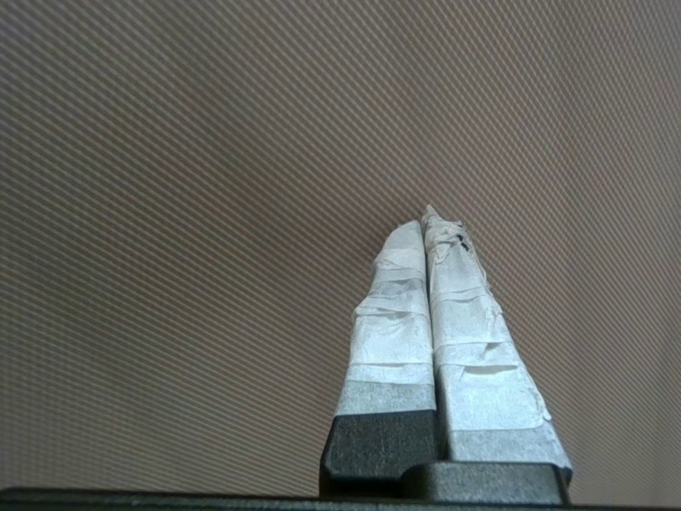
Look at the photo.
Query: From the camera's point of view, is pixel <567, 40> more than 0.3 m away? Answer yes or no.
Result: No
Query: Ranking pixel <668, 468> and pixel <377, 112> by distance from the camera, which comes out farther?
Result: It's pixel <668, 468>.
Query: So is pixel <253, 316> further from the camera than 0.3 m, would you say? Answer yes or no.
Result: No
